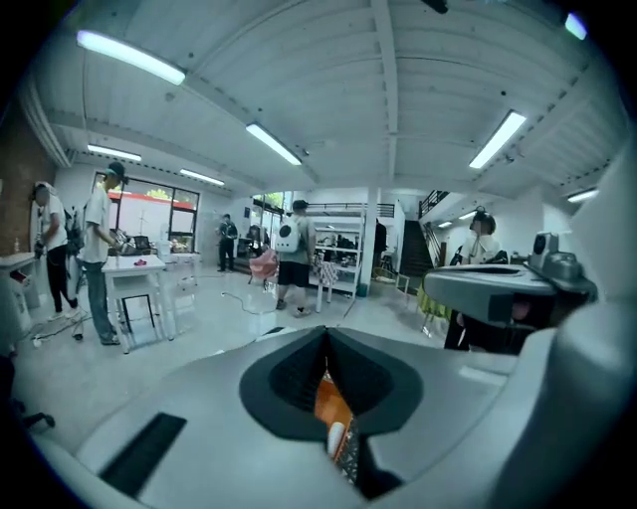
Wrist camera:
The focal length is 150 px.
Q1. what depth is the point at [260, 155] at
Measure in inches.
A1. 111.0 inches.

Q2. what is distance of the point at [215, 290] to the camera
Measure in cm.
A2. Around 269.6 centimetres.

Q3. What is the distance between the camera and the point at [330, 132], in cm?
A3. Looks like 204.6 centimetres.

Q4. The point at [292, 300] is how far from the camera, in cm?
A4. Somewhere near 273.1 centimetres.

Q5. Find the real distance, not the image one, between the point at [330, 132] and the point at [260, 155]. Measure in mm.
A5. roughly 1686 millimetres

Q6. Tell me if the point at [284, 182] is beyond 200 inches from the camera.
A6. No

